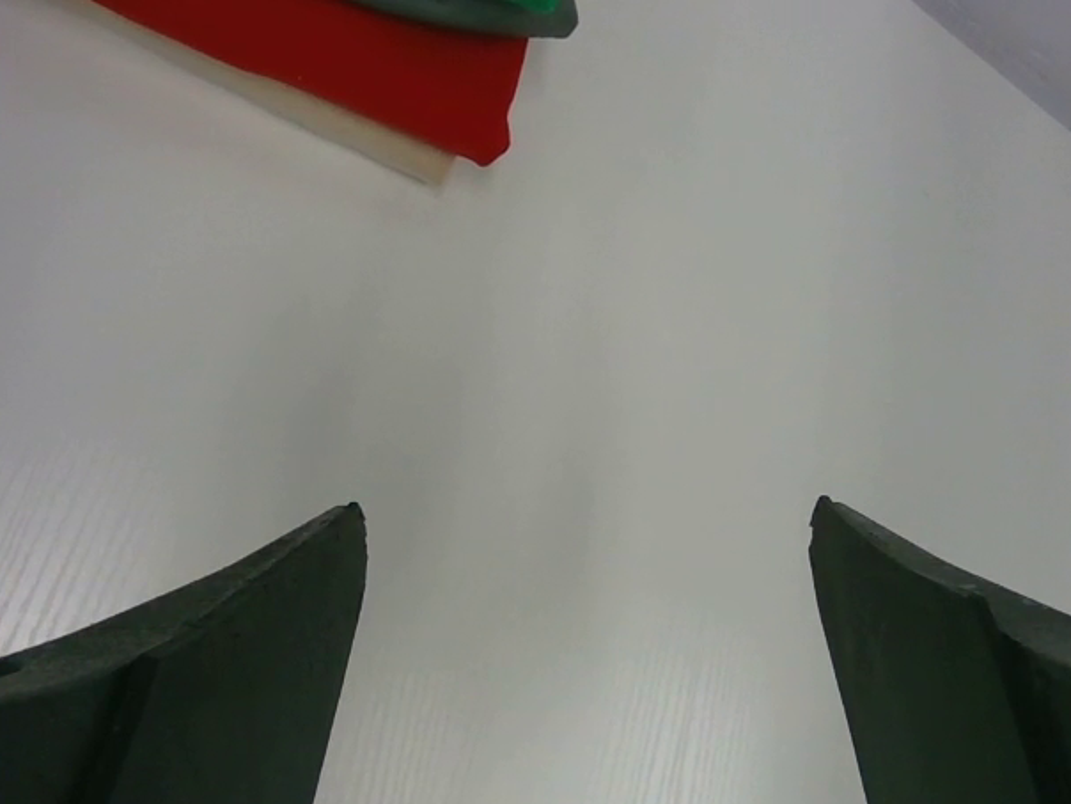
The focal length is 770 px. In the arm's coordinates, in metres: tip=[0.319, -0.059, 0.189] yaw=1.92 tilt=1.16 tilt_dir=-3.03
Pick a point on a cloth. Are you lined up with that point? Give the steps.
Cloth: at (428, 78)
Where the gripper would land if lowered vertically: (381, 565)
Error right in the image ≈ -0.006 m, ignoring height (the point only appears right of the landing spot because of the viewpoint)
Error up in the image ≈ 0.178 m
Image right, in the arm's axes = (cos(yaw), sin(yaw)) = (cos(1.92), sin(1.92)) = (-0.342, 0.940)
Image up, in the arm's axes = (-sin(yaw), cos(yaw)) = (-0.940, -0.342)
Move = error right · image right + error up · image up = -0.006 · (-0.342, 0.940) + 0.178 · (-0.940, -0.342) = (-0.165, -0.067) m
New position = tip + move = (0.319, -0.059) + (-0.165, -0.067) = (0.154, -0.126) m
Length of the move = √((-0.165)² + (-0.067)²) = 0.178 m
Lined up (within 0.02 m)? 0.178 ≥ 0.02, so no
